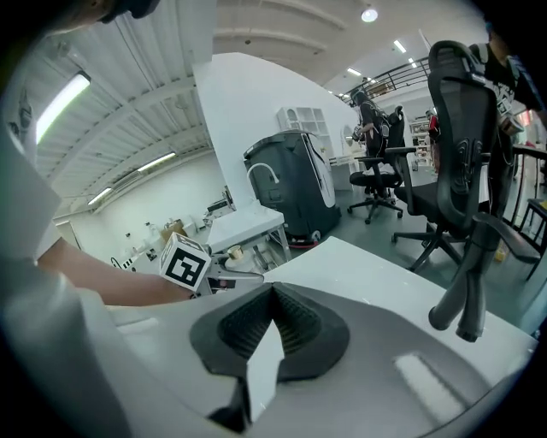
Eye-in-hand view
Operator: Say the depth of the counter at 367,265. Use metres. A rough figure will do. Tell me briefly.
Robot: Somewhere near 0.26 meters.
